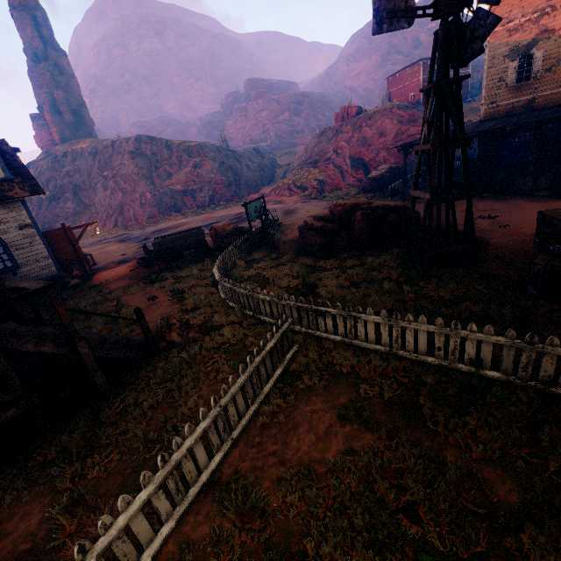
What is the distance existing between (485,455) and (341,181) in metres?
33.2

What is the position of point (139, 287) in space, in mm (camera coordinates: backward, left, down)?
(-12867, 6454, 342)

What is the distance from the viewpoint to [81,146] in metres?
50.7

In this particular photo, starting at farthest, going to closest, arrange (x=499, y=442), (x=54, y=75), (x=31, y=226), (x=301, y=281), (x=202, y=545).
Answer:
(x=54, y=75) > (x=31, y=226) > (x=301, y=281) > (x=499, y=442) > (x=202, y=545)

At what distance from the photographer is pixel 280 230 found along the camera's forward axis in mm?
19000

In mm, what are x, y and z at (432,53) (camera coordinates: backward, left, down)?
(-7875, -4270, -6386)

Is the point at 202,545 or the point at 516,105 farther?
the point at 516,105

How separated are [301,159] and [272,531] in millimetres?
44544

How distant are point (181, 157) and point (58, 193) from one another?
22.1 meters

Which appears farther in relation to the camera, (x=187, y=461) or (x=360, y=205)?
(x=360, y=205)

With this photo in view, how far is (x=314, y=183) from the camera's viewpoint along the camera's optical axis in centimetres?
3341

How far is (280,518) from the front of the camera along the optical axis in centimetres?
357

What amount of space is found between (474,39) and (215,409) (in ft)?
35.4

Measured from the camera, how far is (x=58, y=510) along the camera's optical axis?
380 cm

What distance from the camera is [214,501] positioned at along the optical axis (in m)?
3.90

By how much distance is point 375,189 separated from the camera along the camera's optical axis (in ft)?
86.0

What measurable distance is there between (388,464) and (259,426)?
214 cm

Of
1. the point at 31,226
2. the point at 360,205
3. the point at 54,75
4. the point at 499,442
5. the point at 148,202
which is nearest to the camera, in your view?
the point at 499,442

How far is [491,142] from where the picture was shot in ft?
62.1

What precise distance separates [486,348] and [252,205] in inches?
622

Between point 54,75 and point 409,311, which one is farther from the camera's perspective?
point 54,75

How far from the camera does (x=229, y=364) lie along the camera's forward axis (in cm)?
674

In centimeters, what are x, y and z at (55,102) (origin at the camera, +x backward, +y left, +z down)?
(-5722, 4586, -3639)
